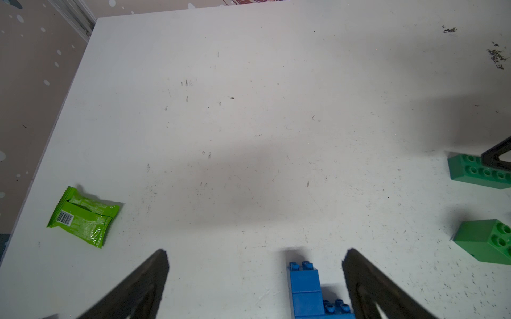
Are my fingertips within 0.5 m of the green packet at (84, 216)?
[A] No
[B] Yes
B
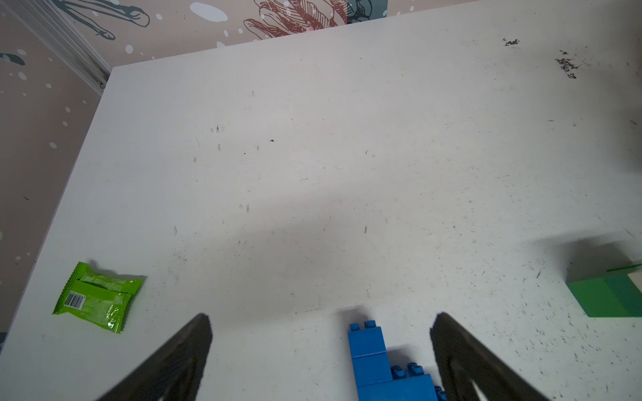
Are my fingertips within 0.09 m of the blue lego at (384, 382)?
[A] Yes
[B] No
B
